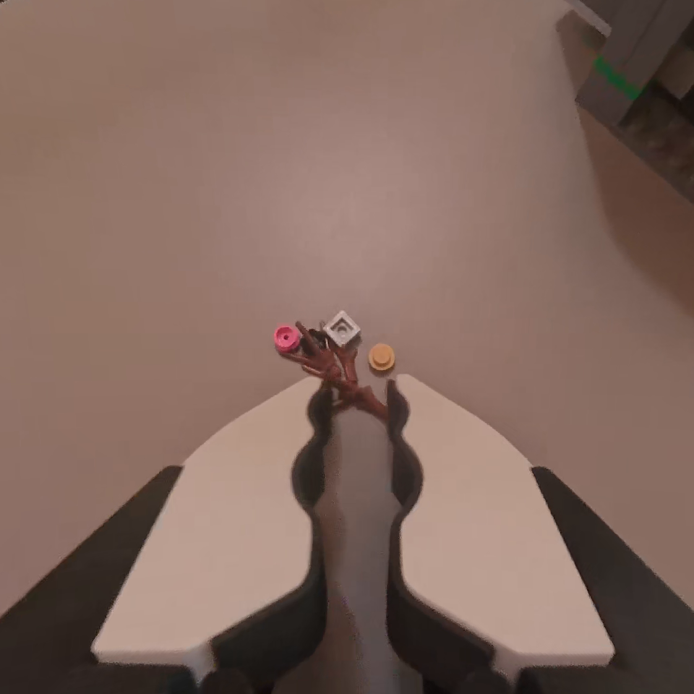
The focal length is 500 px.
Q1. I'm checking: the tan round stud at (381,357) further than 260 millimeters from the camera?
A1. no

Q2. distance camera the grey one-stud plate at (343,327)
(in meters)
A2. Maybe 0.151 meters.

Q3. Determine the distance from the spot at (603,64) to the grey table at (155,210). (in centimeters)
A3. roughly 13.6 centimeters

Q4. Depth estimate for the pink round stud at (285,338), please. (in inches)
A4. Maybe 5.9 inches.

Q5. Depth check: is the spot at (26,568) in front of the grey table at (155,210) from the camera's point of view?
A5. yes

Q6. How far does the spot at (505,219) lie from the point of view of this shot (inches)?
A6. That's 6.2 inches.

